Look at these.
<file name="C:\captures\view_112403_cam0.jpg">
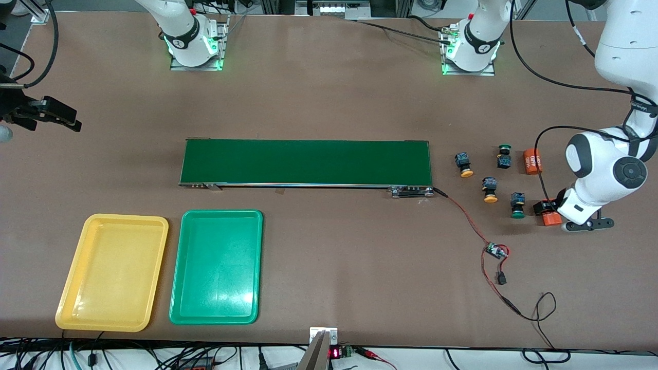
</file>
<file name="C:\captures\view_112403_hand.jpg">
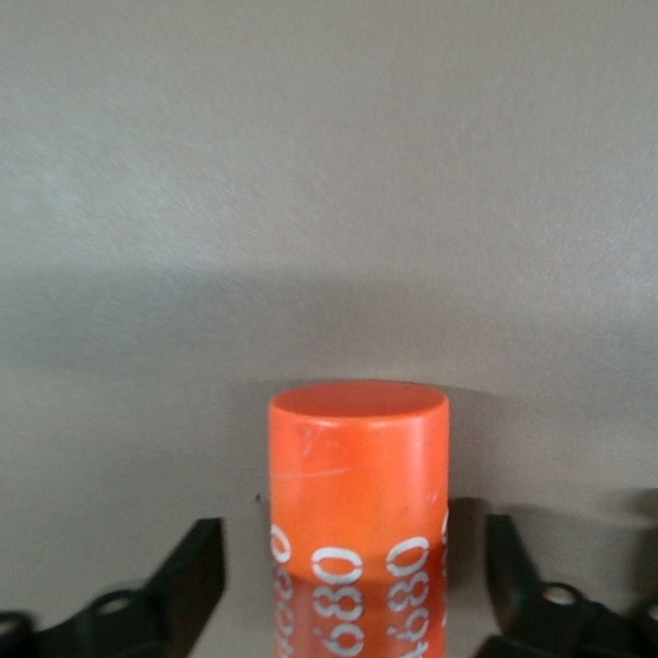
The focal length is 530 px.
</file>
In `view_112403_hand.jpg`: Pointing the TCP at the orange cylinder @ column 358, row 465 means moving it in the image up.
